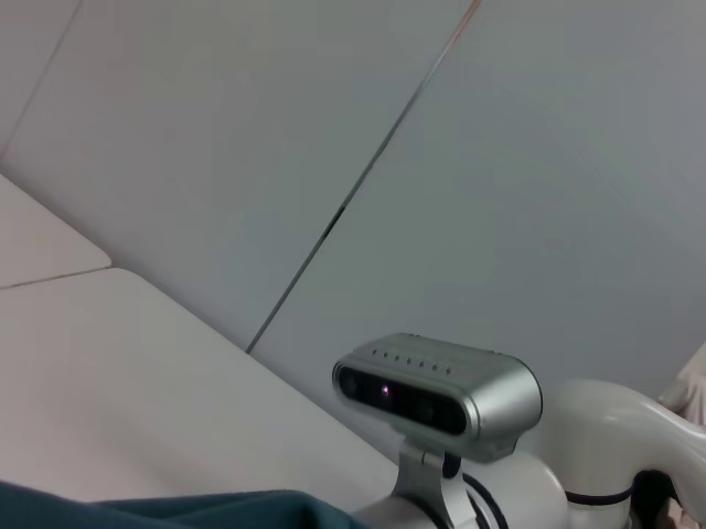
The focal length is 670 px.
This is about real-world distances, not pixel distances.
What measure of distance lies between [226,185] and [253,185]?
0.032 m

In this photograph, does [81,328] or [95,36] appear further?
[95,36]

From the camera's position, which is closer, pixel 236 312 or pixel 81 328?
pixel 81 328

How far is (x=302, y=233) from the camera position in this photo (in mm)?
755

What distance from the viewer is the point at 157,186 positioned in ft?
2.571

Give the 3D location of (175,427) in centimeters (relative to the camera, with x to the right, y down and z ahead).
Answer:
(-14.1, 13.2, 56.2)

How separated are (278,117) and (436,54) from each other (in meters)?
0.183

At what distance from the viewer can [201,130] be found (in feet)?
2.513

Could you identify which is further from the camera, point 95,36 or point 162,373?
point 95,36

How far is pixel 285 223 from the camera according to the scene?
2.487 feet

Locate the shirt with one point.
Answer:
[222,513]

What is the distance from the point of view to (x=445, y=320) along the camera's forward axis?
0.732m

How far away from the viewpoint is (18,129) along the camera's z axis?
0.809 m

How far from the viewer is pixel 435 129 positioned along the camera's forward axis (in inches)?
28.00

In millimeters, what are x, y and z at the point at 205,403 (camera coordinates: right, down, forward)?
(-129, 124, 620)

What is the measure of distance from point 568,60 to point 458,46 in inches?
4.33

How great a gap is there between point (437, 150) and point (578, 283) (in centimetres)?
20.2

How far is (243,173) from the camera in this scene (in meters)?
0.762
